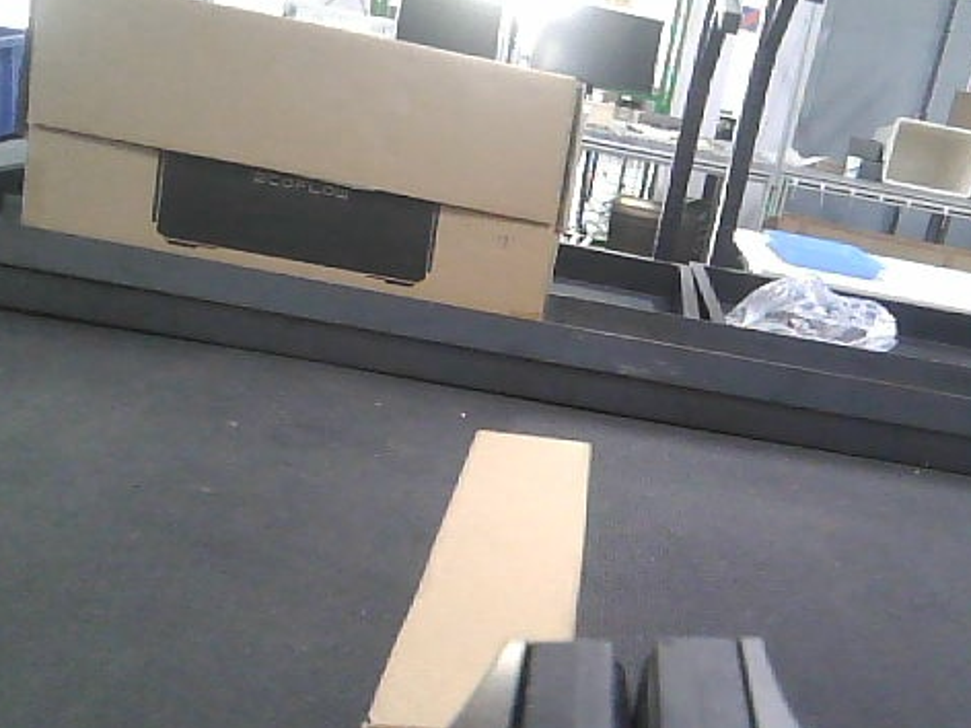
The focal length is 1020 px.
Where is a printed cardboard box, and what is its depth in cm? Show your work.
Pixel: (289, 153)
Opposite edges: (29, 97), (561, 197)
Size in the image = sqrt((561 - 29)^2 + (197 - 97)^2) = 541 px
True size ≈ 46.3 cm
Distance from the camera = focal length * true size / size in the image = 1020 * 46.3 / 541 = 87.3 cm
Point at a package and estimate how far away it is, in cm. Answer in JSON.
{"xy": [490, 585], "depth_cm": 34.3}
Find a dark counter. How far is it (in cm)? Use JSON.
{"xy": [969, 648], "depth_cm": 67.4}
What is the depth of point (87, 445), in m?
0.715
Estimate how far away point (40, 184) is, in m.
0.911
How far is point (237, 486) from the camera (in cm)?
69.6
